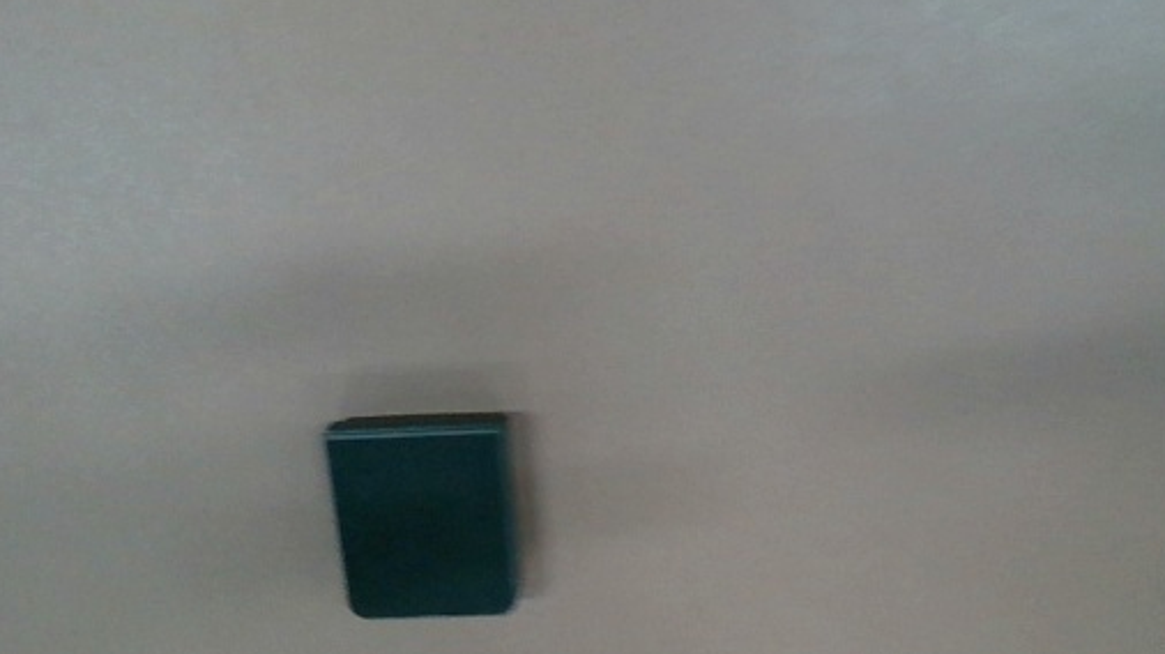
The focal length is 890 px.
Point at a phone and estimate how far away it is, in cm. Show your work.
Location: (422, 514)
Endpoints: (335, 519), (533, 512)
Span in pixels = sqrt((533 - 335)^2 + (519 - 512)^2) = 198 px
True span ≈ 7.8 cm
Distance = focal length * true span / span in pixels = 890 * 7.8 / 198 = 35.1 cm
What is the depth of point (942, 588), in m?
0.376
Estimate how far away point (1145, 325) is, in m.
0.346
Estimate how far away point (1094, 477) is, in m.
0.362
